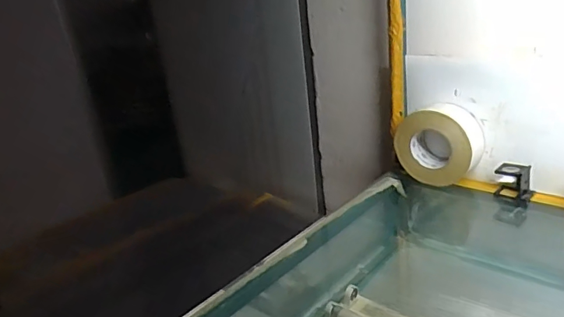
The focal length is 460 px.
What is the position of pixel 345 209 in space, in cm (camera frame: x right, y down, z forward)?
(11.3, 9.1, 81.4)

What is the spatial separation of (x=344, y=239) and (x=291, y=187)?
0.369 m

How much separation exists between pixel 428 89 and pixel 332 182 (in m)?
0.402

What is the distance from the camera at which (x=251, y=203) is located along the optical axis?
136.0 centimetres

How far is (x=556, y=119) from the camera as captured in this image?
757 mm

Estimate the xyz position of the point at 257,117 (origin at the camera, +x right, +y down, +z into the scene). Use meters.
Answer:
(-0.074, -0.123, 1.367)

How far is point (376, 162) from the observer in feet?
3.437

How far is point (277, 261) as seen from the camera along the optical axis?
2.258ft

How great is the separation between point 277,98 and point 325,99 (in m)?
0.231

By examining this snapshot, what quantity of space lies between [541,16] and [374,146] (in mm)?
410

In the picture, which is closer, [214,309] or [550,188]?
[214,309]

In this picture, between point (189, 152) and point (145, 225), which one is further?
point (189, 152)

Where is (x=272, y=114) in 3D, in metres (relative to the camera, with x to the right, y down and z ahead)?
(-0.028, -0.128, 1.328)

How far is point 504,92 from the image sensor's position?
30.97 inches

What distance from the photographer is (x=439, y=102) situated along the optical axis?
0.858 meters

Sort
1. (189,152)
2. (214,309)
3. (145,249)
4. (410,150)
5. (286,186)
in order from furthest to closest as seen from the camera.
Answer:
(189,152) > (286,186) > (145,249) > (410,150) > (214,309)

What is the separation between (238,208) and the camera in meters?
1.341

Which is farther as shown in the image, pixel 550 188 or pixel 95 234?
pixel 95 234

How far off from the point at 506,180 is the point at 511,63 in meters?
0.204

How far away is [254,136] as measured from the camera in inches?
55.33

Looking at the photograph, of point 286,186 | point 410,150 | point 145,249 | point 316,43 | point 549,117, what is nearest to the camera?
point 549,117

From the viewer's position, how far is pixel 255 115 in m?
1.365

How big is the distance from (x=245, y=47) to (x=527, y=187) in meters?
0.830
